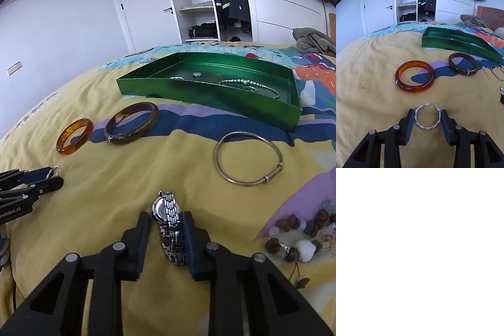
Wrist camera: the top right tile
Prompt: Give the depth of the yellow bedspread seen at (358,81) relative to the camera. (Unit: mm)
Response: Along the camera's viewing axis, the yellow bedspread seen at (358,81) is 150 mm out.

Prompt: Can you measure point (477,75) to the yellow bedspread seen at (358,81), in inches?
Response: The yellow bedspread seen at (358,81) lies at a distance from point (477,75) of about 10.5 in.

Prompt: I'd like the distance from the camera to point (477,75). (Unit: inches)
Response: Point (477,75) sits 6.0 in from the camera.

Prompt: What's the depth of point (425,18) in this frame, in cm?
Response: In camera coordinates, point (425,18) has a depth of 136.5 cm.

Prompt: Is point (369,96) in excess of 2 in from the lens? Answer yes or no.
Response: Yes

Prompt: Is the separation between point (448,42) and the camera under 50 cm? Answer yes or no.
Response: Yes

